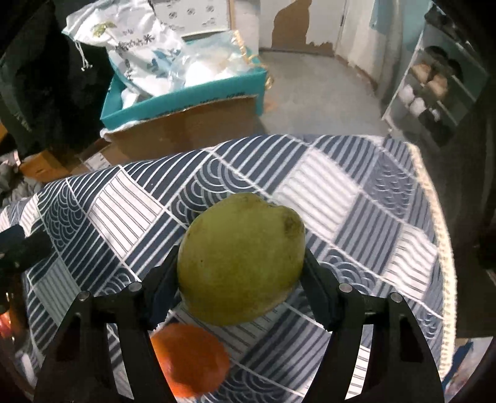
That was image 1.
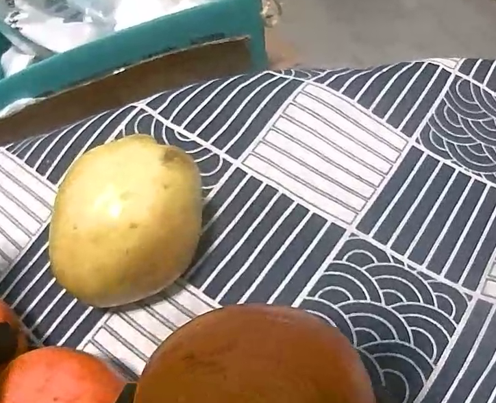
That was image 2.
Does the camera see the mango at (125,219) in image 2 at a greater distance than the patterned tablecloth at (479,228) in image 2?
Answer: No
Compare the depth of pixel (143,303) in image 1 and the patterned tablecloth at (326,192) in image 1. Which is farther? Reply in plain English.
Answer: The patterned tablecloth at (326,192) in image 1 lies farther out.
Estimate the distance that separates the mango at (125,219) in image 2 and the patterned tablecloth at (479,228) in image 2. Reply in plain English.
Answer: It's about 17.6 centimeters.
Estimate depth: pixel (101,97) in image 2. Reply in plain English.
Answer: That's 45.5 centimeters.
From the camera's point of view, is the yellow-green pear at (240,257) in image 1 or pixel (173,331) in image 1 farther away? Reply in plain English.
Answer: Pixel (173,331) in image 1, it's more distant.
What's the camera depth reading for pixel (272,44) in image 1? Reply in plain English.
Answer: Close to 107.8 centimeters.
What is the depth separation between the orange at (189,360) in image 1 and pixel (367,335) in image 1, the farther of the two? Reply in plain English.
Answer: Around 3.2 centimeters, I think.
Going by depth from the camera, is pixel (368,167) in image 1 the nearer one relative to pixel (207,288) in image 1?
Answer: No
